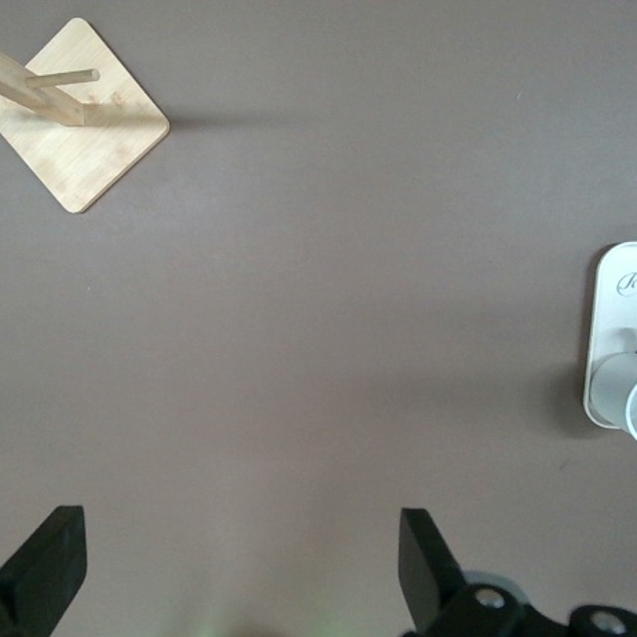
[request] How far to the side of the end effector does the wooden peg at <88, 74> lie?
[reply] About 149 millimeters left.
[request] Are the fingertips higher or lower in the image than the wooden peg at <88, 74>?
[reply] In the image, the fingertips appear lower than the wooden peg at <88, 74>.
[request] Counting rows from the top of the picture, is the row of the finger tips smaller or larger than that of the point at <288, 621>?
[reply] The row number is smaller for the finger tips.
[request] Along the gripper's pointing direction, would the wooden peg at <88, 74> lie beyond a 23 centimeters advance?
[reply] Yes.
